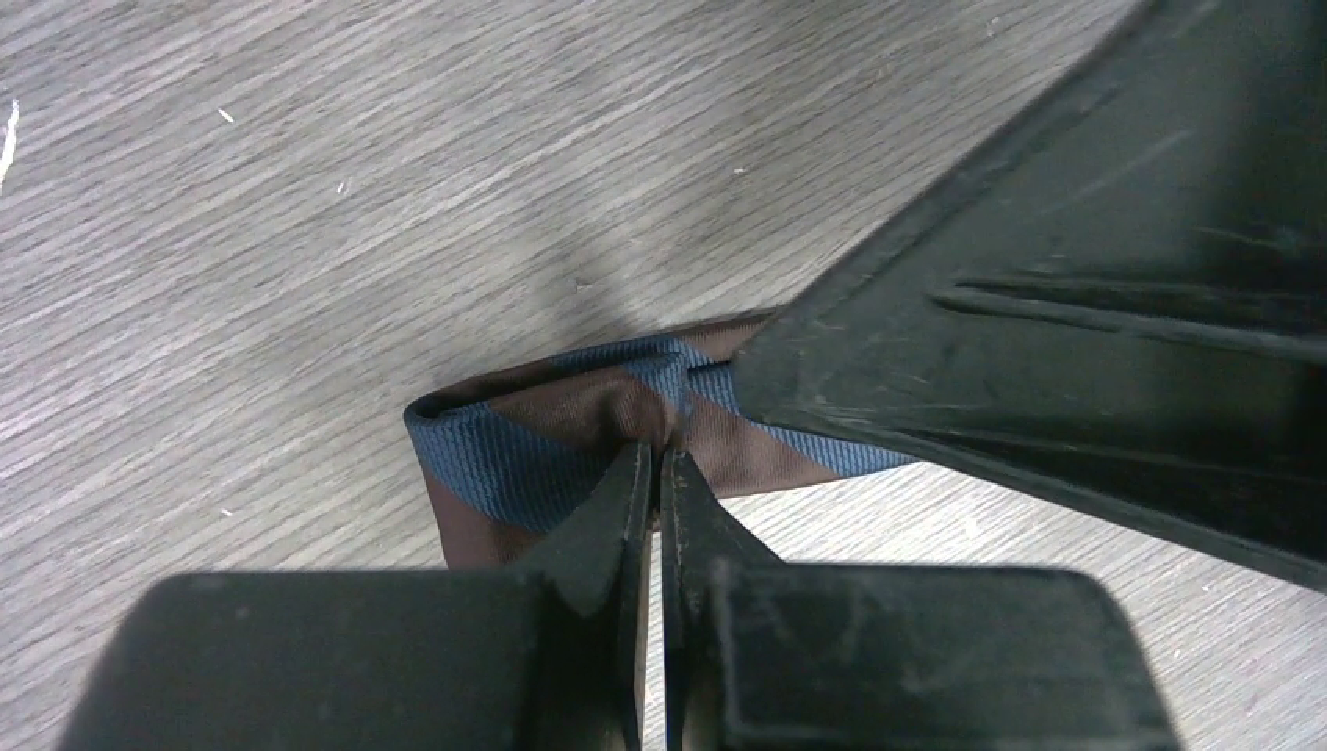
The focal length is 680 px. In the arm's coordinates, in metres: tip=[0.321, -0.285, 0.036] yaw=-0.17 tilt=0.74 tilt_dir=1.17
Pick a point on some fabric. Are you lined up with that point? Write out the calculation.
Fabric: at (523, 431)
Where the gripper would land if lowered vertically: (634, 439)
Gap right in the picture ≈ -0.027 m
Gap up in the picture ≈ 0.010 m
Picture right, in the arm's axes = (cos(yaw), sin(yaw)) = (cos(-0.17), sin(-0.17)) = (0.986, -0.169)
Picture up, in the arm's axes = (-sin(yaw), cos(yaw)) = (0.169, 0.986)
Move = gap right × picture right + gap up × picture up = -0.027 × (0.986, -0.169) + 0.010 × (0.169, 0.986) = (-0.025, 0.014) m
Target = tip + move = (0.321, -0.285) + (-0.025, 0.014) = (0.296, -0.271) m
Distance to move = √((-0.025)² + 0.014²) = 0.029 m
Lined up (within 0.02 m)? 0.029 ≥ 0.02, so no
